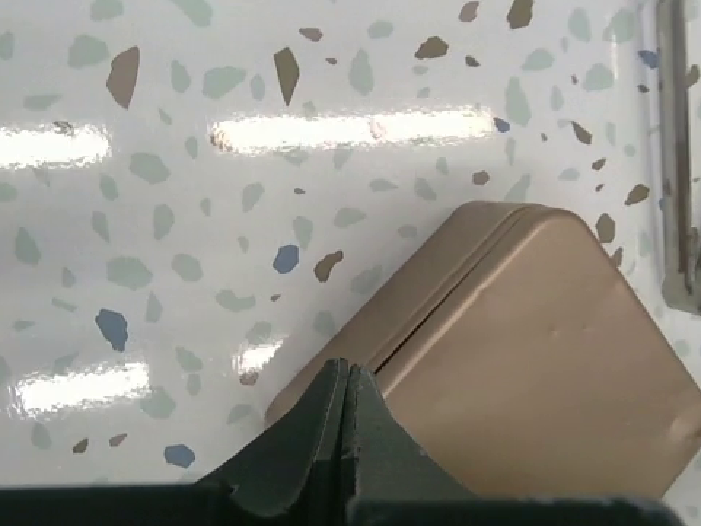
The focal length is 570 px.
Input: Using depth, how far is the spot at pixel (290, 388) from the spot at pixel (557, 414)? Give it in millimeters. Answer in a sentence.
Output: The distance from the spot at pixel (290, 388) to the spot at pixel (557, 414) is 134 millimeters.
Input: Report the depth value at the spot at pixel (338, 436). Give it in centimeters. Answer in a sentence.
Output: The estimated depth of the spot at pixel (338, 436) from the camera is 9.4 centimeters.
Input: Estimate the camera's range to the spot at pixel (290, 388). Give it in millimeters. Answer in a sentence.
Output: Measured from the camera, the spot at pixel (290, 388) is 295 millimeters away.
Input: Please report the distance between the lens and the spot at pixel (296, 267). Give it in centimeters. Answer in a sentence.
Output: The range from the camera to the spot at pixel (296, 267) is 29.4 centimeters.
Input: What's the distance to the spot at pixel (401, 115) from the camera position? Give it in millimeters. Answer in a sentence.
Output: The depth of the spot at pixel (401, 115) is 299 millimeters.
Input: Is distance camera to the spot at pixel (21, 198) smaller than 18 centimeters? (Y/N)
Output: N
